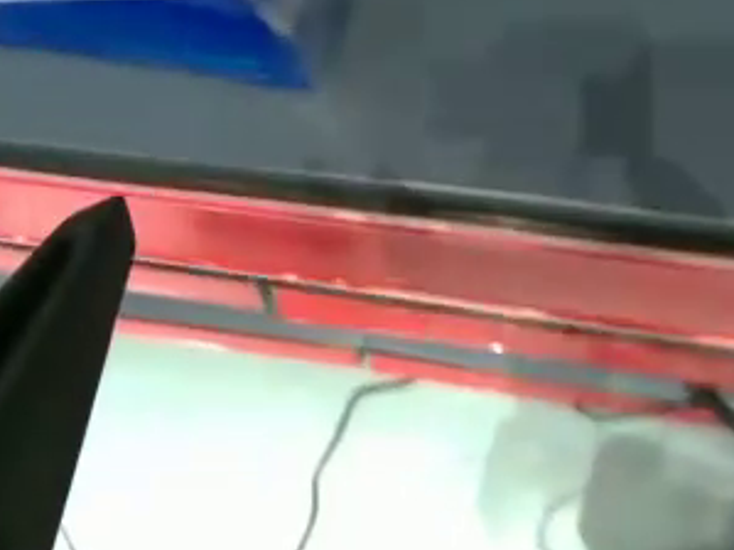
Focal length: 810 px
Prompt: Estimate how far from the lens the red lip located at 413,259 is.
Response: 0.247 metres

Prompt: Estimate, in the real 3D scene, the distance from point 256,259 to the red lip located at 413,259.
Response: 0.056 metres

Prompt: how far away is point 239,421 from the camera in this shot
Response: 1.137 metres

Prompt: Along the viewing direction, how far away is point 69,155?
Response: 0.268 metres

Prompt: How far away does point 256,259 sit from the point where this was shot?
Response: 0.269 metres

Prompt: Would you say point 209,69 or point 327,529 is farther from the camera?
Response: Point 327,529

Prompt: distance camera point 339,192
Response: 0.245 metres

